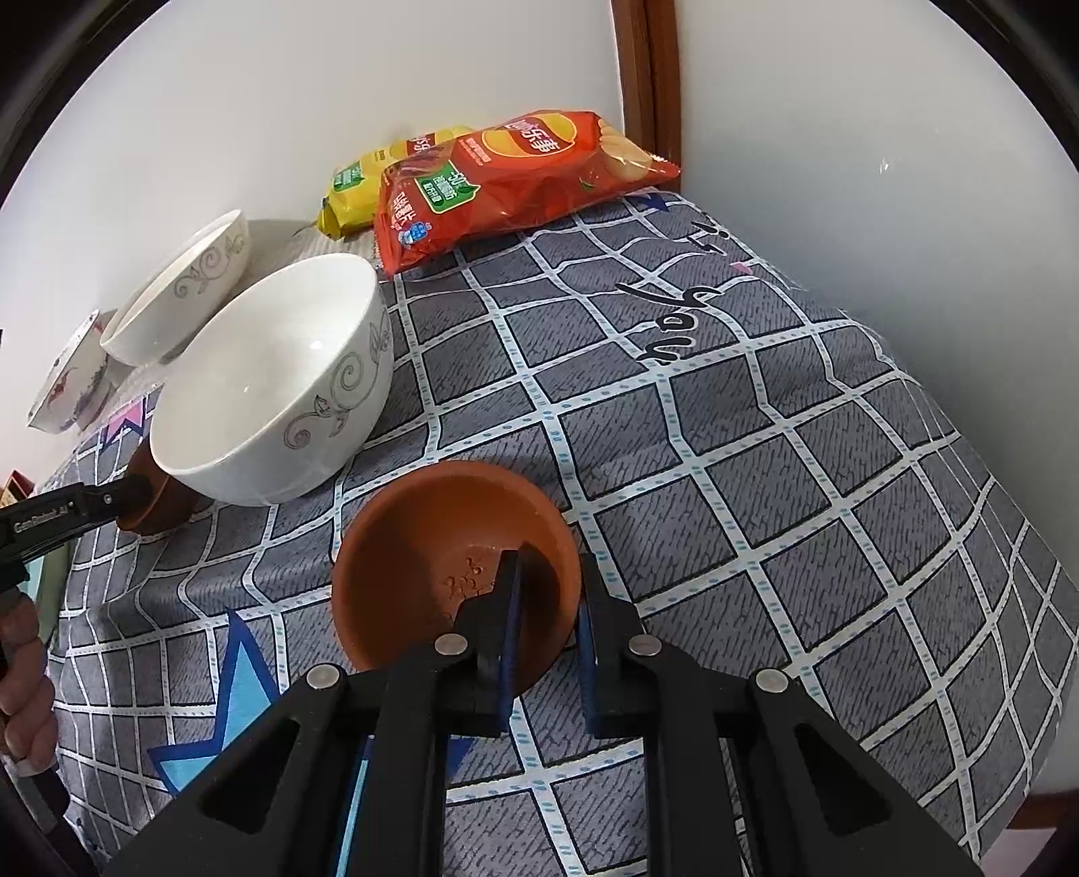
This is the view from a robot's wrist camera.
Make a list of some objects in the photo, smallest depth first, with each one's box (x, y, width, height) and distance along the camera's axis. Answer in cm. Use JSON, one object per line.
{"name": "white bowl", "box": [150, 253, 243, 252], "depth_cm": 17.1}
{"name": "red chip bag", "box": [375, 111, 305, 165], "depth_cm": 20.3}
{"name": "yellow chip bag", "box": [316, 126, 155, 113], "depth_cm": 26.3}

